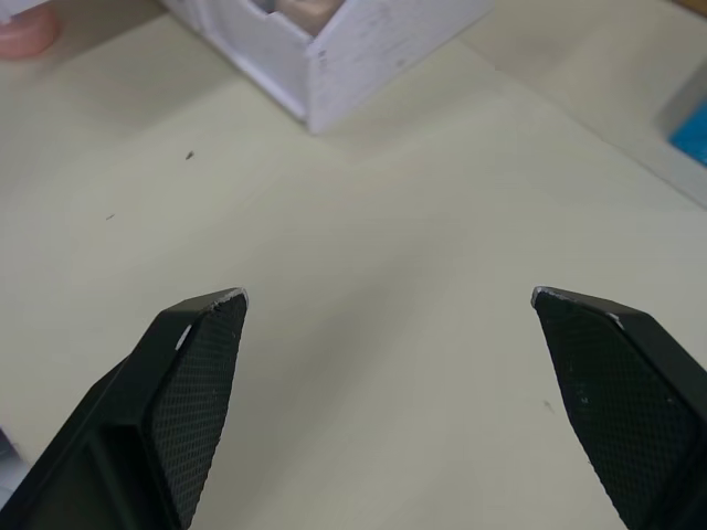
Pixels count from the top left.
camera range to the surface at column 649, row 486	2.6 inches
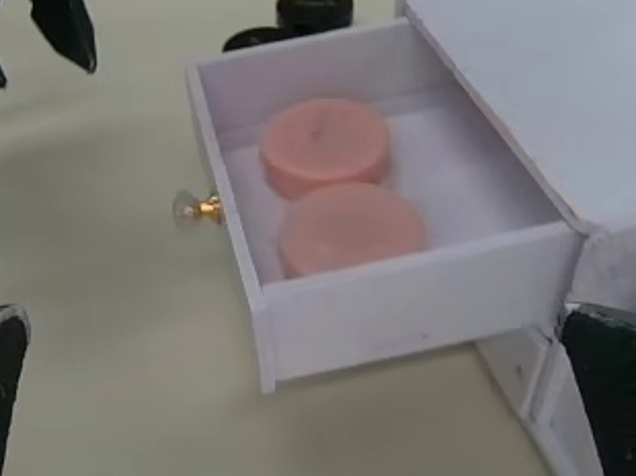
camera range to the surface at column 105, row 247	16.4 inches
